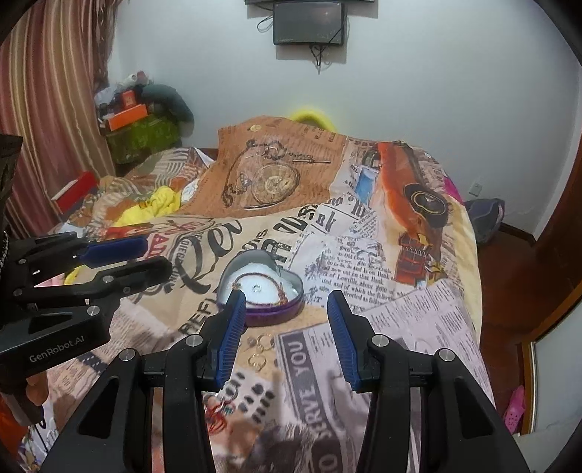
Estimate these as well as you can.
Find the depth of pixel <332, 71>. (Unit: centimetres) 106.0
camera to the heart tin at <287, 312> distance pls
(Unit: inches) 9.7
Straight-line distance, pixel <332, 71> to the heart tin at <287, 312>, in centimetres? 133.2
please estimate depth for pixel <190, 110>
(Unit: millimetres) 1425
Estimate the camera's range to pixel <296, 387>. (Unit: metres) 0.190
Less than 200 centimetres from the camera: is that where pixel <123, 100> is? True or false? True.
